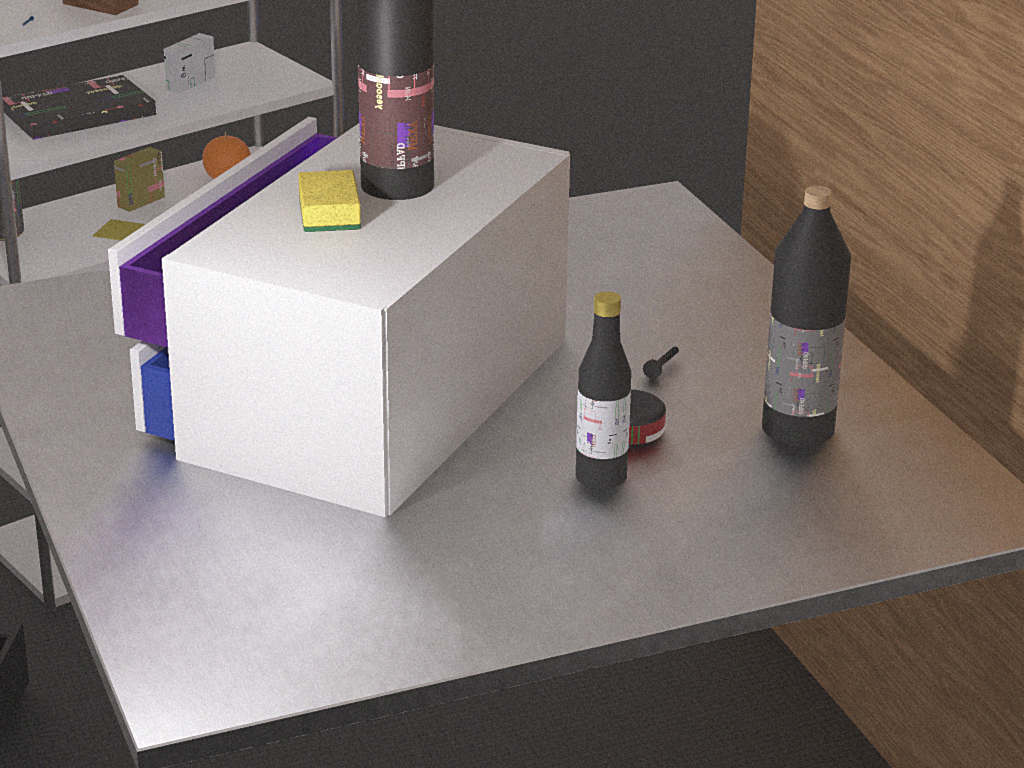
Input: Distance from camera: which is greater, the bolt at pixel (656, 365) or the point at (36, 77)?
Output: the point at (36, 77)
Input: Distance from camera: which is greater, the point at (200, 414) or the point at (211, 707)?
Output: the point at (200, 414)
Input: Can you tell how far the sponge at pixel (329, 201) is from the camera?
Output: 8.3 ft
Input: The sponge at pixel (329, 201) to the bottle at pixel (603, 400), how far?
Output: 1.3 ft
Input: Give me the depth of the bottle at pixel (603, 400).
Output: 8.2 ft
